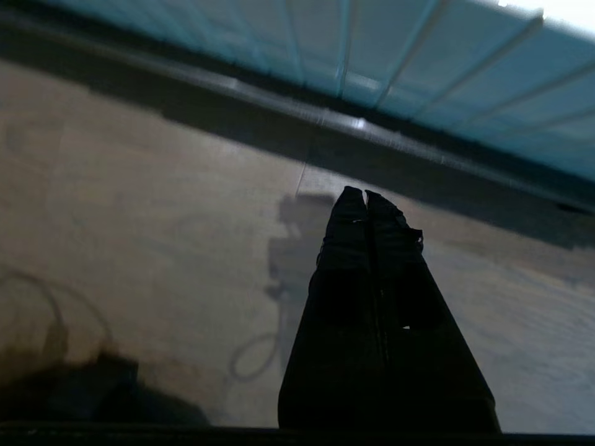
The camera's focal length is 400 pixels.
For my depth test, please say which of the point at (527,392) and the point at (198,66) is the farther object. The point at (527,392)
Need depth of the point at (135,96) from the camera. 519mm
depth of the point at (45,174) 540mm
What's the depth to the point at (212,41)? 198mm
